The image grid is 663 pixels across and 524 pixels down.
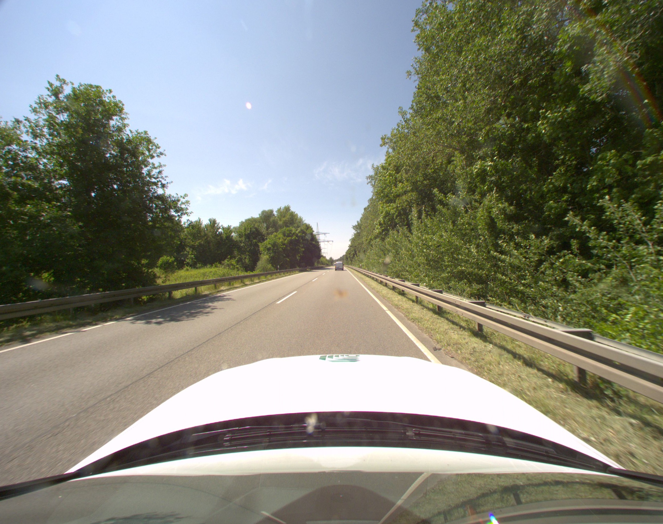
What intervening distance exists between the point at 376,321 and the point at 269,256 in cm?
3753

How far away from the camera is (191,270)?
160ft

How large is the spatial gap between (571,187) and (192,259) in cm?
6127

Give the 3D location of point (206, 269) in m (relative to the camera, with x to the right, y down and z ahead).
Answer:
(-26.20, 1.84, 50.01)

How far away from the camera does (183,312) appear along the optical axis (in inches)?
318

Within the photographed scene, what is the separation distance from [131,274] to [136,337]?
813 cm

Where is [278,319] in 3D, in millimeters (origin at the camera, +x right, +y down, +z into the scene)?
(-1590, 1594, 6794)

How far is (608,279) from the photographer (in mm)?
5227

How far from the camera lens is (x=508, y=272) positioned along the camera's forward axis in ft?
25.6

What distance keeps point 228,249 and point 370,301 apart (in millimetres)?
53656

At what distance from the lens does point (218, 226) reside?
57.8 meters

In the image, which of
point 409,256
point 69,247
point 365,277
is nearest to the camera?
point 69,247

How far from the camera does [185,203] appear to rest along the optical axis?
12.1 m

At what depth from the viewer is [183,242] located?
13336 mm

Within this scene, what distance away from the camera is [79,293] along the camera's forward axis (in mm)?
8117

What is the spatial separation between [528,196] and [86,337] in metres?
13.9

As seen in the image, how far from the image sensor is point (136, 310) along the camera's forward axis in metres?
8.51

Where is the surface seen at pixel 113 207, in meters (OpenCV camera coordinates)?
(-8.33, -1.95, 9.27)

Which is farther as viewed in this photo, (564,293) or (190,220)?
(190,220)

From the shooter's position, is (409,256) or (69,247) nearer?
(69,247)

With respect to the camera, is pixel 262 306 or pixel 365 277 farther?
pixel 365 277

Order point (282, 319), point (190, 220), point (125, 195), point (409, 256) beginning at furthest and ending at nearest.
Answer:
point (409, 256), point (190, 220), point (125, 195), point (282, 319)

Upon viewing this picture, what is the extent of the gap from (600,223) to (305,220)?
63.0 meters
